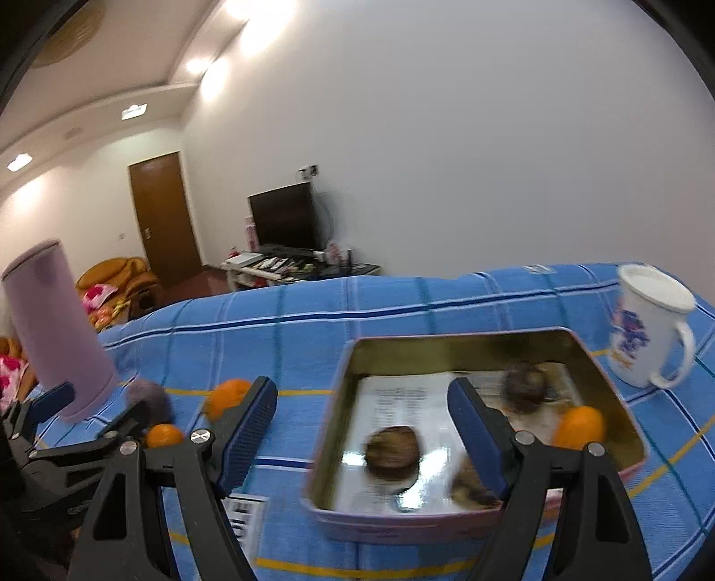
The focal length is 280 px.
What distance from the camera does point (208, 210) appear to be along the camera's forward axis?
314.2 cm

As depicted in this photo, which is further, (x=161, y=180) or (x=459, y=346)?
(x=161, y=180)

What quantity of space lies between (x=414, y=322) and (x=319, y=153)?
1.67m

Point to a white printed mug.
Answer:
[648, 335]

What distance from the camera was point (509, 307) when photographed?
0.841ft

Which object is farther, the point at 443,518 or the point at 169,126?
the point at 169,126

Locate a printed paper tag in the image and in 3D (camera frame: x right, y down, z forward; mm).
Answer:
(246, 519), at (-76, 139, 129)

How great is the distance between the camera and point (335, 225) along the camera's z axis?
1.72 m

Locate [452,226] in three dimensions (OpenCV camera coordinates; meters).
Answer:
(0.439, -0.391, 1.223)

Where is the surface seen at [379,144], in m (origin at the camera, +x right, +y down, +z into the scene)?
(0.098, -0.866, 1.269)

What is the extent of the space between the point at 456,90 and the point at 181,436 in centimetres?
141.4

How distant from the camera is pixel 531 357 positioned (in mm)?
217

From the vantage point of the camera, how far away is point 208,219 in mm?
3236

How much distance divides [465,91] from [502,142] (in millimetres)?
292

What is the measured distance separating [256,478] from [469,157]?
4.233 ft

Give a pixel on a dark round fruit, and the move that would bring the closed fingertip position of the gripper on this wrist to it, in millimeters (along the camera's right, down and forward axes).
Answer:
[525,387], offset (124, 24, 47)

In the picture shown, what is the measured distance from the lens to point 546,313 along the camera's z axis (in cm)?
24.7

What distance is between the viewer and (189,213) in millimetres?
3598

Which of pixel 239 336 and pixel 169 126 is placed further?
pixel 169 126

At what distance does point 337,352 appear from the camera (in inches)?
10.59

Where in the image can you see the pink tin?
(447, 344)
